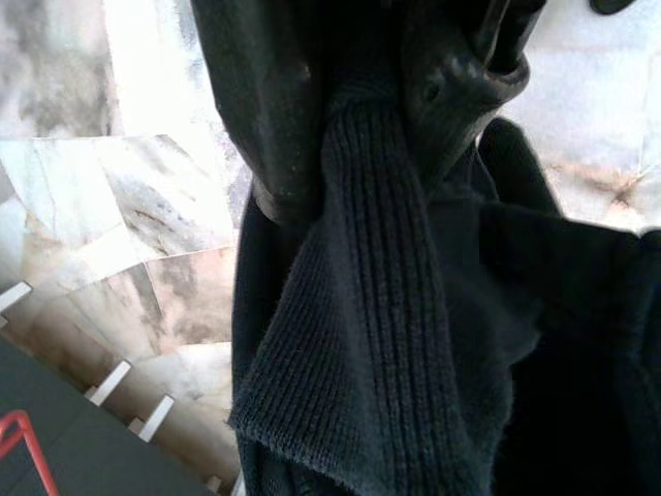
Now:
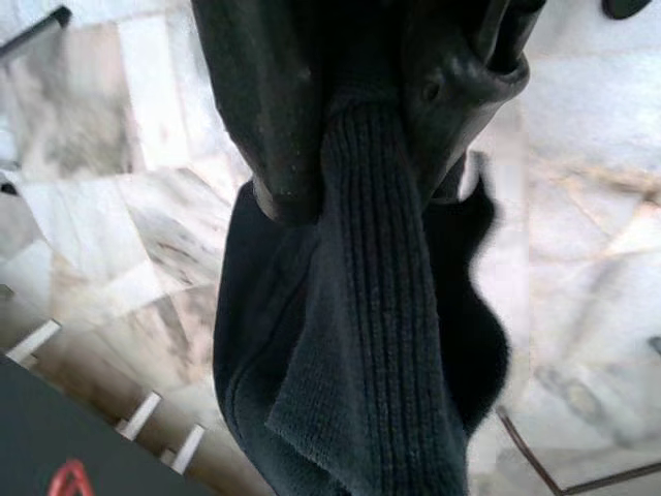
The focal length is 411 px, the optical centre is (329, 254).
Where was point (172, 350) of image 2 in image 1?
[145, 319]
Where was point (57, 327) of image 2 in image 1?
[28, 289]
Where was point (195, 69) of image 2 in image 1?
[180, 33]
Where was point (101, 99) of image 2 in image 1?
[80, 56]
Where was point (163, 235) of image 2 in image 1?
[140, 201]
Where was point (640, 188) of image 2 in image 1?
[613, 187]
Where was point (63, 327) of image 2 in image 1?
[34, 289]
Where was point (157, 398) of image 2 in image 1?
[127, 366]
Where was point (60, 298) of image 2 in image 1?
[32, 259]
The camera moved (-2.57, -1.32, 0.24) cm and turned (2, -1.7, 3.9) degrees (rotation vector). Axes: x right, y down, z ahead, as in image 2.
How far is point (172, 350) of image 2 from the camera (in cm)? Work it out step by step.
In image 1: (145, 319)
Lens distortion: small
With the camera's turn undone = (145, 319) rotated by (-2, 1.7, -3.9) degrees = (164, 345)
Shift in x = 164 - 172 = -8 px, too small to triangulate
Depth ~ 108.2 cm
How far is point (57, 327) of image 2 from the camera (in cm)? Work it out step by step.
In image 1: (28, 289)
Lens distortion: small
With the camera's turn undone = (28, 289) rotated by (-2, 1.7, -3.9) degrees = (49, 322)
Shift in x = 49 - 57 = -8 px, too small to triangulate
Depth ~ 109.6 cm
